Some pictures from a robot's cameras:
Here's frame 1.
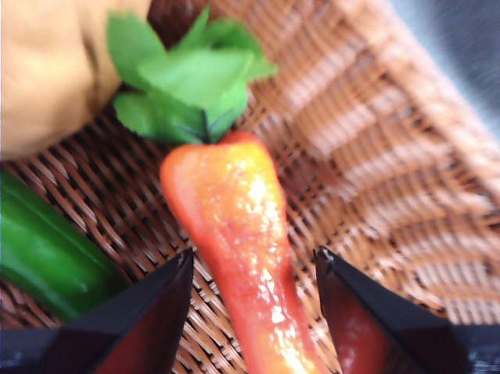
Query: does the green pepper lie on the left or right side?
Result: Left
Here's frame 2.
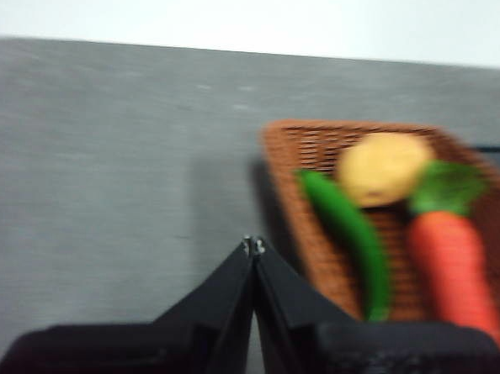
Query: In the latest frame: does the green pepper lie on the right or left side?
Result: Right
